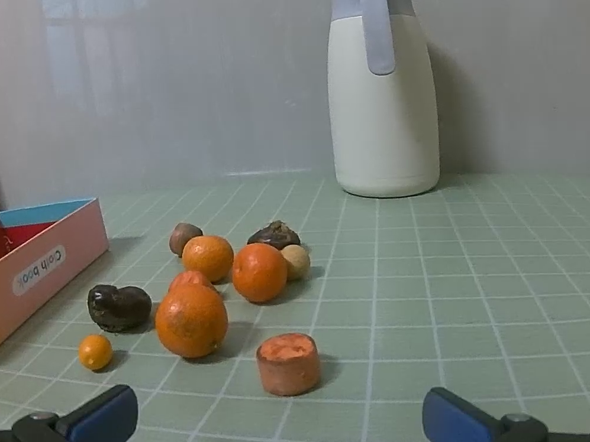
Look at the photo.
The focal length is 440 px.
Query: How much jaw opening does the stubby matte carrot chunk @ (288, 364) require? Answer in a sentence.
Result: For the stubby matte carrot chunk @ (288, 364), the width is 2.9 cm.
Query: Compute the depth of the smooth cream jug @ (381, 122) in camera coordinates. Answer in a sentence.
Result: The distance between the lens and the smooth cream jug @ (381, 122) is 44.0 cm.
